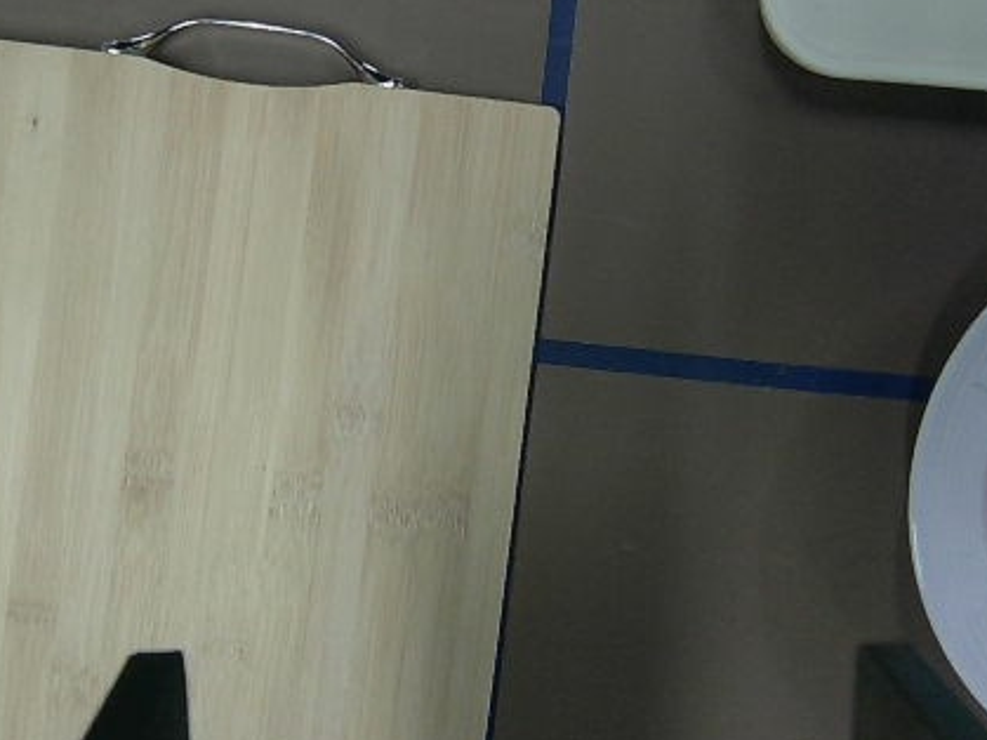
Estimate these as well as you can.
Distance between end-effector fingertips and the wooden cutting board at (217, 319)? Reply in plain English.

About 275 millimetres.

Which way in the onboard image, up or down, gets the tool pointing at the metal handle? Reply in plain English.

Go up.

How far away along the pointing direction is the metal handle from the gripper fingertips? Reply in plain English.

272 millimetres along the approach axis.

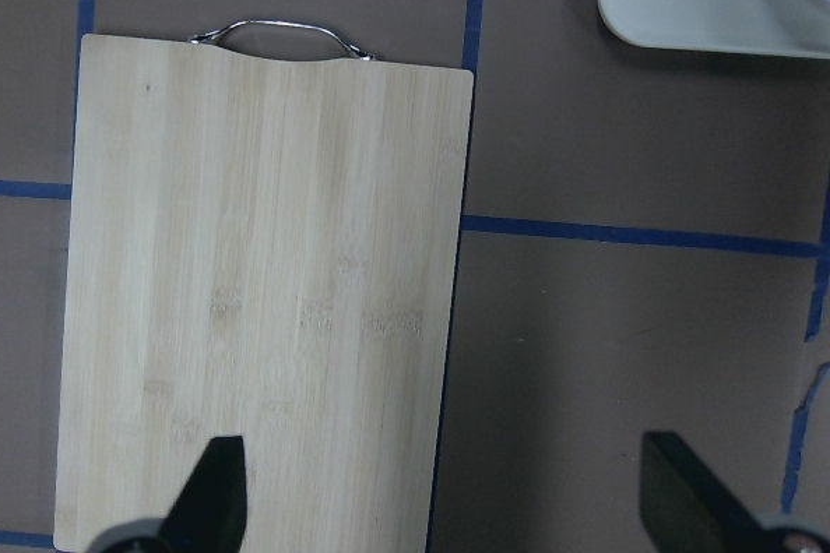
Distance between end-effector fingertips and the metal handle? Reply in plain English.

About 315 millimetres.

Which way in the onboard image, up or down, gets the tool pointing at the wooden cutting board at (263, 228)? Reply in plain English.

Go up.

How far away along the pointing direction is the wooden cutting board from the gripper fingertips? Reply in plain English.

245 millimetres along the approach axis.

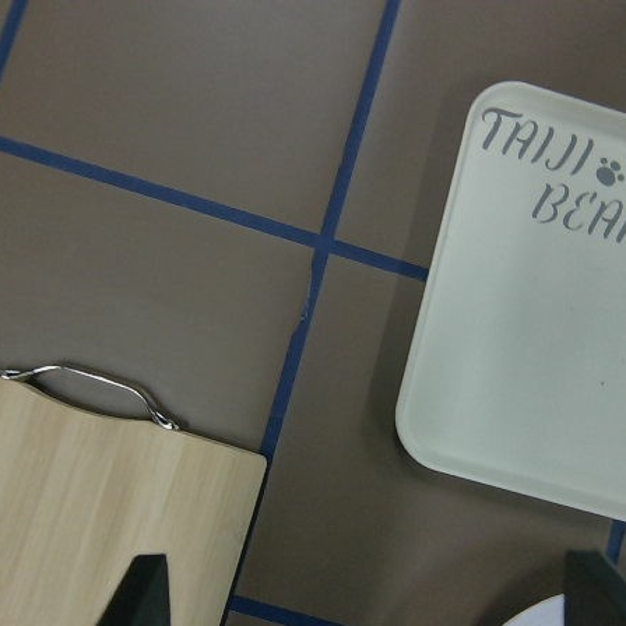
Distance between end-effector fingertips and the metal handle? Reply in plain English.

About 327 millimetres.

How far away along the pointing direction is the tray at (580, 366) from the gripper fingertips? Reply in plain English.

278 millimetres along the approach axis.

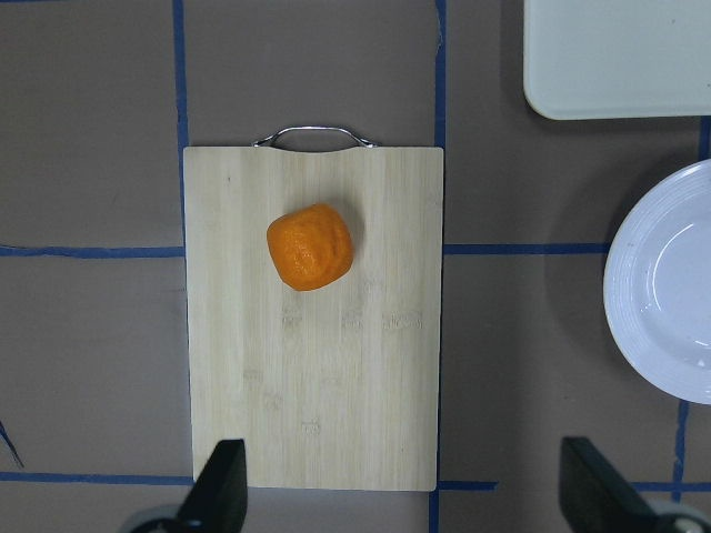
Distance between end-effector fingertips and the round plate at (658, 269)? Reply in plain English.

About 402 millimetres.

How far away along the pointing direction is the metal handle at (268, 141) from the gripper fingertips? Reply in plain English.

334 millimetres along the approach axis.

